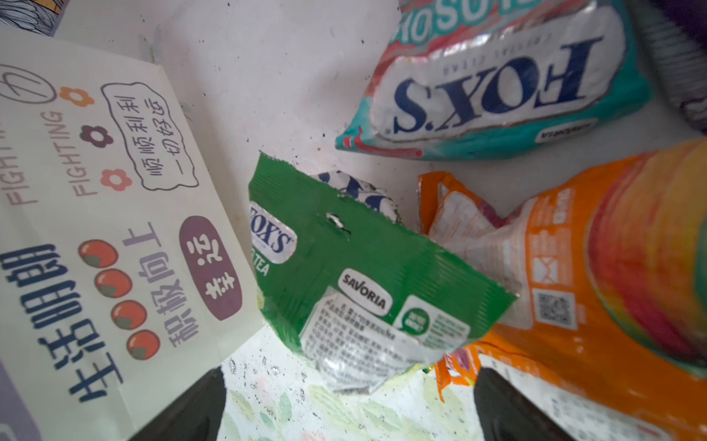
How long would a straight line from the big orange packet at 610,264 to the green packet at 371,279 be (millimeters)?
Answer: roughly 72 millimetres
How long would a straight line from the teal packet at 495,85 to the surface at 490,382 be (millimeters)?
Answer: roughly 99 millimetres
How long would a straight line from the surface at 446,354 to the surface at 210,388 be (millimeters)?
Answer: roughly 84 millimetres
